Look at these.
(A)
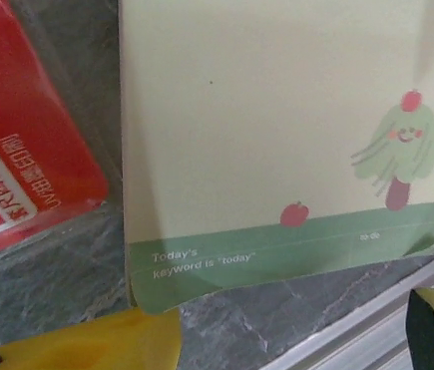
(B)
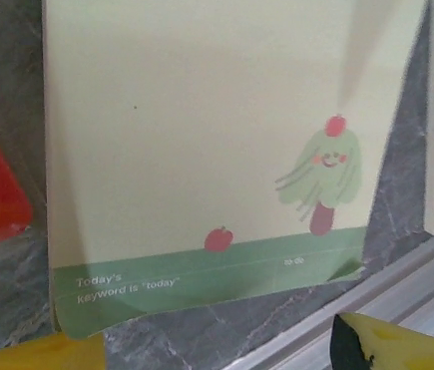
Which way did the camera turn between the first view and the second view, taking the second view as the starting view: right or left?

left

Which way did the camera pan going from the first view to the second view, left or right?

right

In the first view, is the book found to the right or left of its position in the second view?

right

